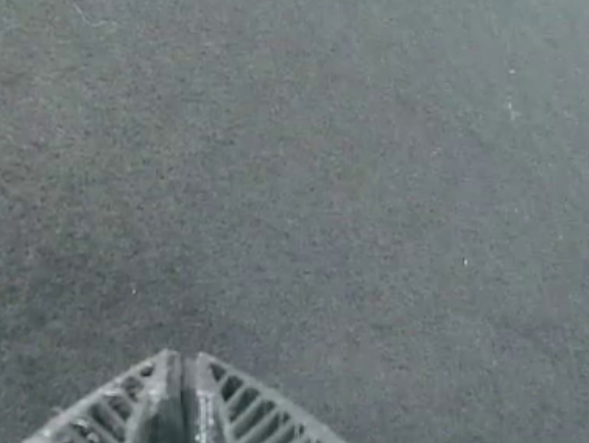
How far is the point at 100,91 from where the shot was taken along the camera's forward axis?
0.223m

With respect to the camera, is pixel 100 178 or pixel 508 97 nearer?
pixel 100 178

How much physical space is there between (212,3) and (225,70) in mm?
32

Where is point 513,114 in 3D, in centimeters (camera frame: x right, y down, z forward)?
(7.9, -3.9, 26.8)

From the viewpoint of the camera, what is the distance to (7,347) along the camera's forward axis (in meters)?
0.172

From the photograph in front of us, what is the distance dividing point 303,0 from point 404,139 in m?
0.069

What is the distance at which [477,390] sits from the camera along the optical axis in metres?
0.203

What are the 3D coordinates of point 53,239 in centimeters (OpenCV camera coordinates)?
(-6.6, 0.5, 19.1)

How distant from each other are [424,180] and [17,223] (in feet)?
0.424

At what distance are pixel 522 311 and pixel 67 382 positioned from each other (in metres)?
0.136

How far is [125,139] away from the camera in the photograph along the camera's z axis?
215mm

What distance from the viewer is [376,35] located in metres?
0.271

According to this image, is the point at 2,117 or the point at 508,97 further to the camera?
the point at 508,97

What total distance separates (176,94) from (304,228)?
62 mm

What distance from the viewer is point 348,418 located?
188mm

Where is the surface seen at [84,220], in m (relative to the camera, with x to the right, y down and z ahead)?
(-0.059, 0.000, 0.197)

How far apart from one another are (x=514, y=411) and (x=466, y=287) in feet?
0.126

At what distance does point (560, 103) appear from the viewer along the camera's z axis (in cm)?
27.9

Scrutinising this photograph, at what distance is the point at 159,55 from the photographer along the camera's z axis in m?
0.237

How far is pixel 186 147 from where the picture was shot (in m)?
0.220

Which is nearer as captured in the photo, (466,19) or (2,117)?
(2,117)
